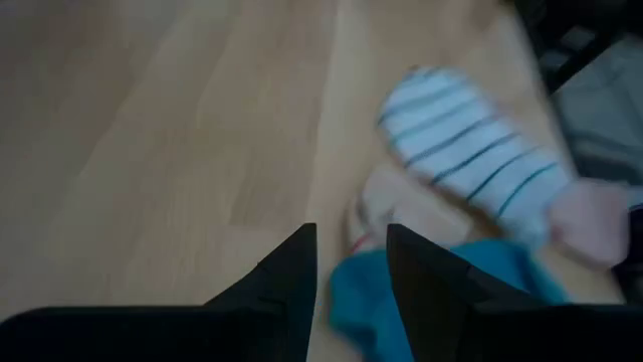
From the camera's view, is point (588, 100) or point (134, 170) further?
point (588, 100)

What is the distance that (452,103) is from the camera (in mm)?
258

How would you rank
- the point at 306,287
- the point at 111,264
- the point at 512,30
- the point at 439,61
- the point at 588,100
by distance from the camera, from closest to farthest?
the point at 306,287 < the point at 111,264 < the point at 439,61 < the point at 512,30 < the point at 588,100

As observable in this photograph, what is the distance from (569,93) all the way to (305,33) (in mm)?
2419

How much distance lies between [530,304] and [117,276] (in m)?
0.172

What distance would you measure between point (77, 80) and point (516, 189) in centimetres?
29.2

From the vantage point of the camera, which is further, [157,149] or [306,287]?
[157,149]

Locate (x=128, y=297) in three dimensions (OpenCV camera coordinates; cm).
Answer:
(-9.4, 5.4, 15.4)

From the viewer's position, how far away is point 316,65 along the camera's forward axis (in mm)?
277

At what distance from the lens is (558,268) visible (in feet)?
0.787

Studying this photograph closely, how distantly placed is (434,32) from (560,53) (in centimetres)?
34.8

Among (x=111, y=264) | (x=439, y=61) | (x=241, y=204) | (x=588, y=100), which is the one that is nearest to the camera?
(x=111, y=264)

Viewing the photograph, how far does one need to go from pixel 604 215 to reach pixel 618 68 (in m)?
3.106

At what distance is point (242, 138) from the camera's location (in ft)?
0.718

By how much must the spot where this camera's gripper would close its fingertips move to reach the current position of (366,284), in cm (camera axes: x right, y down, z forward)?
(1.2, 3.3, 6.0)

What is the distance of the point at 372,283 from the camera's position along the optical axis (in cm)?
16.9

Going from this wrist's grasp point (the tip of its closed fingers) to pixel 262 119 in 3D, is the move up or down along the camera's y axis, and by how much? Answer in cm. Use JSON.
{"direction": "up", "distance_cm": 6.5}

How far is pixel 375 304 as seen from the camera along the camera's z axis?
0.164 metres

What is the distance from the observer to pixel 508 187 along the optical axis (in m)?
0.215

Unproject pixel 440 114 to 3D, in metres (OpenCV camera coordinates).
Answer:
(0.092, -0.055, 0.255)

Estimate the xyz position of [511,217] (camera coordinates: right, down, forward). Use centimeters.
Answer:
(12.5, 2.3, 21.6)

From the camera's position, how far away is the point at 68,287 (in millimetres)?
149

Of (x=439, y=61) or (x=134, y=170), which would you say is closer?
(x=134, y=170)

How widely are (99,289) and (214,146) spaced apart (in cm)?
10.0

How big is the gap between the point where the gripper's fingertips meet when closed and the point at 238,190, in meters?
0.110

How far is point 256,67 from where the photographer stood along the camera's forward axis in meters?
0.255

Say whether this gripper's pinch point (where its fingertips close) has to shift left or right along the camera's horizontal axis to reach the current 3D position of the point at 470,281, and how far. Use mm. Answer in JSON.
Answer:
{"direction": "right", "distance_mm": 21}
